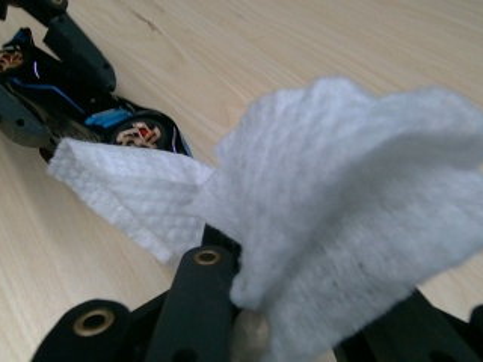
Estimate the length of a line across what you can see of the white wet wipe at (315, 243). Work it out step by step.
Actual size: about 5.3 cm
Endpoints: (279, 91), (338, 341)
Apparent size = sqrt((338 - 279)^2 + (341 - 91)^2) = 257 px
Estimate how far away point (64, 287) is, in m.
0.153
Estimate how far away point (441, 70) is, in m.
0.273
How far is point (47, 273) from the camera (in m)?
0.157
